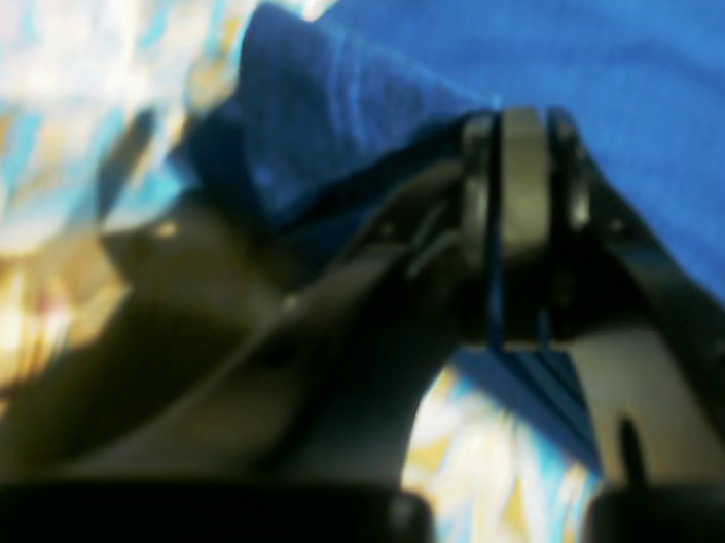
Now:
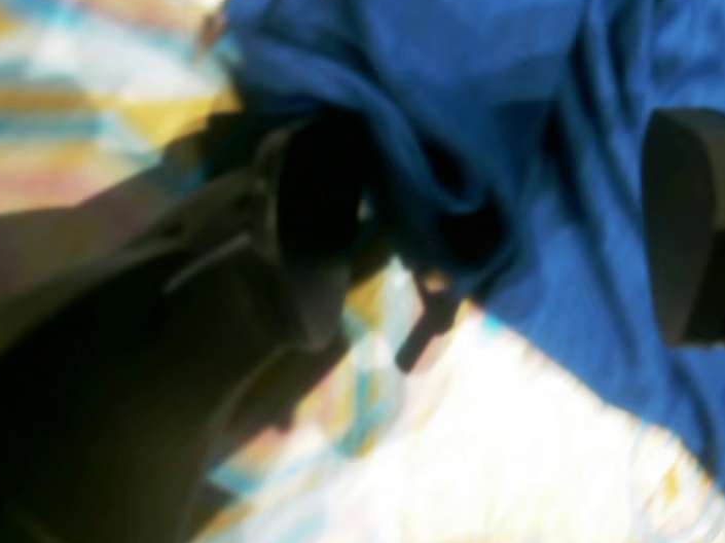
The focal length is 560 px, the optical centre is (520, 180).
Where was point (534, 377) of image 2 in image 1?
hidden
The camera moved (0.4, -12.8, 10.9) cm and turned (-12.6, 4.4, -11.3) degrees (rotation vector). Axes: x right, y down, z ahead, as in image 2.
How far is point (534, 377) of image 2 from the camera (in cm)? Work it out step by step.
Same point in image 1: hidden, so can't triangulate
Estimated depth ≈ 15.6 cm
